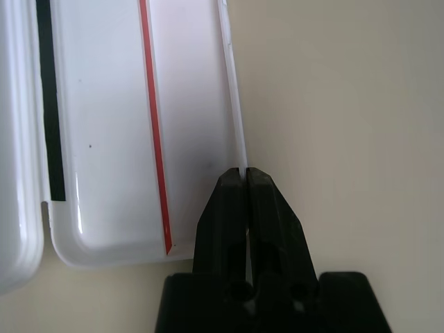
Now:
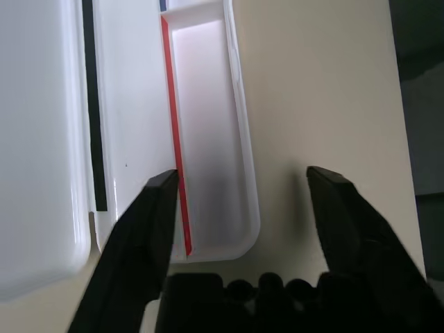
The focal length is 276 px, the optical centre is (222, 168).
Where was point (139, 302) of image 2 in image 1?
on the gripper
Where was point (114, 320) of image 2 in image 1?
on the gripper
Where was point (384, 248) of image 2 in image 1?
on the gripper
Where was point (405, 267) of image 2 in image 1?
on the gripper
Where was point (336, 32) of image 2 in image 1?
out of view
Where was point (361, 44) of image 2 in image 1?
out of view
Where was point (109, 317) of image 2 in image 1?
on the gripper
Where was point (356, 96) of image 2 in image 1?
out of view
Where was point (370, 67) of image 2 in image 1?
out of view
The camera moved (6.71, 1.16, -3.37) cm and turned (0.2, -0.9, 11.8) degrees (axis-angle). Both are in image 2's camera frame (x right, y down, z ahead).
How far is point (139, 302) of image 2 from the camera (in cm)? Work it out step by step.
Match in image 1: it moves with the camera, so can't triangulate
Estimated depth ~ 7.8 cm
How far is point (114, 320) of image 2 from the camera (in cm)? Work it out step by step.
Match in image 1: it moves with the camera, so can't triangulate
Estimated depth ~ 6.2 cm
